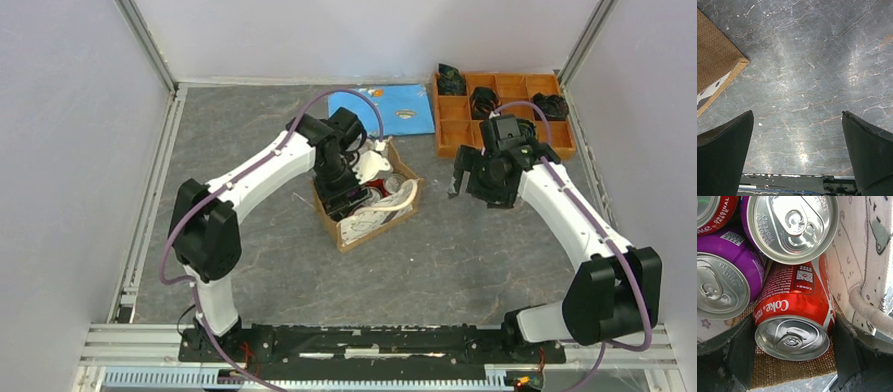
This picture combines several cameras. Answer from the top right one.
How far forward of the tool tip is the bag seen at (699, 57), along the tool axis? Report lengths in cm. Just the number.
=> 8.3
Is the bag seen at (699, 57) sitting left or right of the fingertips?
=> left
